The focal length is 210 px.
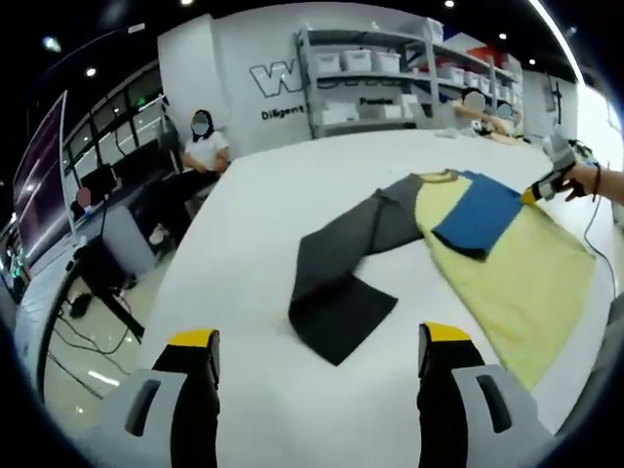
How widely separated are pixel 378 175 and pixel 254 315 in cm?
39.8

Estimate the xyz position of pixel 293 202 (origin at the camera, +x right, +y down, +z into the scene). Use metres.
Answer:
(-0.043, -0.060, 0.402)

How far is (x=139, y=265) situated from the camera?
141.7cm

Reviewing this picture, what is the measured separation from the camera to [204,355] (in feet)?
0.22

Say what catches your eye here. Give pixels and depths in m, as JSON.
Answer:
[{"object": "grey sleeve", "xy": [341, 268], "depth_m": 0.226}, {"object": "white table", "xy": [244, 244], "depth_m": 0.310}]

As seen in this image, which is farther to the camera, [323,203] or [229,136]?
[229,136]

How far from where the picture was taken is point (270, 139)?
237.3 centimetres

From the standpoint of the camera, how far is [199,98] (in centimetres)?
164.2

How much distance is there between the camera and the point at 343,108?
2.02 m

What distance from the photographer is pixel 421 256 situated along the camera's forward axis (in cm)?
22.9

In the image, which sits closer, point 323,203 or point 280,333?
point 280,333

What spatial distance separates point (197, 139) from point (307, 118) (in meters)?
1.37

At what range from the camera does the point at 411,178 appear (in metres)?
0.40

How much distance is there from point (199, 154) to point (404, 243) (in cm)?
200.0

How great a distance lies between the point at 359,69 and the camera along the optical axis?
1.61 meters

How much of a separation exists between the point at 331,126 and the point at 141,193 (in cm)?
192.4

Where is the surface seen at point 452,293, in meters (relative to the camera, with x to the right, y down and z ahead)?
(0.143, 0.064, 0.176)
